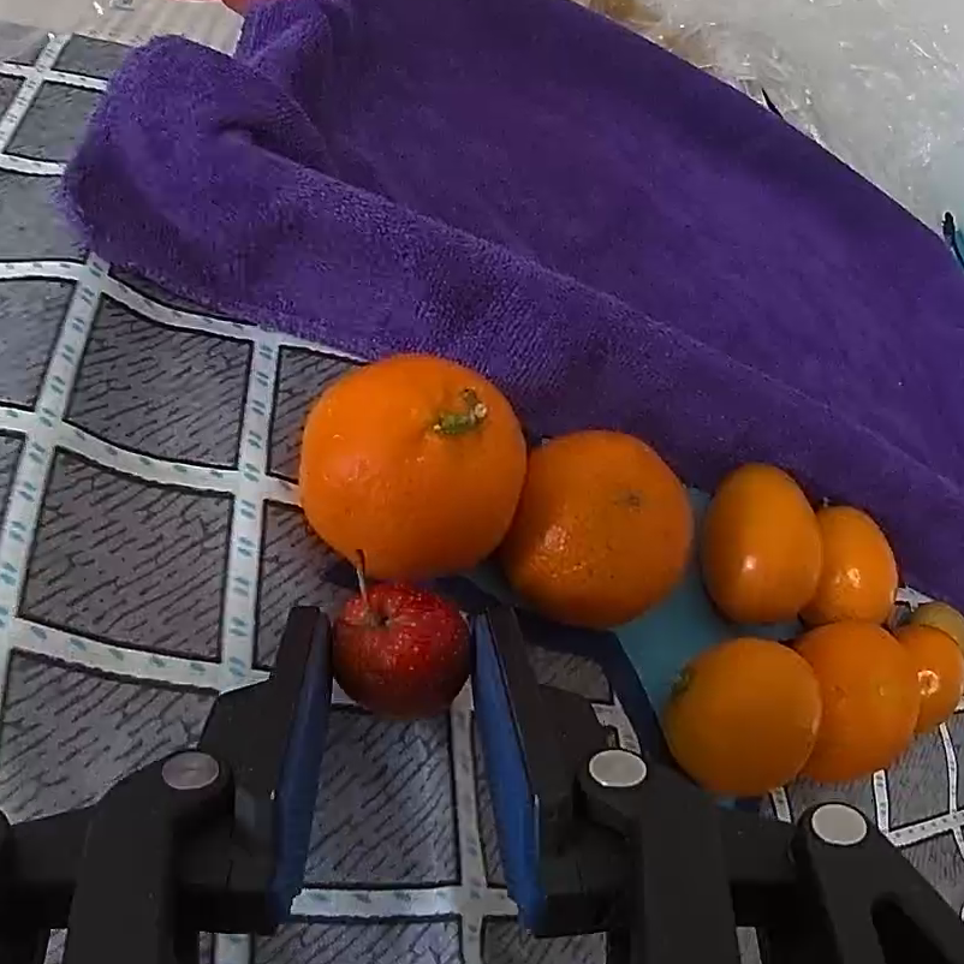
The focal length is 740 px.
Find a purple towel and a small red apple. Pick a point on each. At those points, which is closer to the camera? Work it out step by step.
Purple towel: pixel (533, 185), depth ≈ 23.1 cm
Small red apple: pixel (403, 648), depth ≈ 11.7 cm
Compare the depths: 11.7 < 23.1
Answer: small red apple
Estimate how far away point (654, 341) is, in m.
0.16
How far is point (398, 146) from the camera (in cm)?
21.5
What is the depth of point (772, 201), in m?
0.31
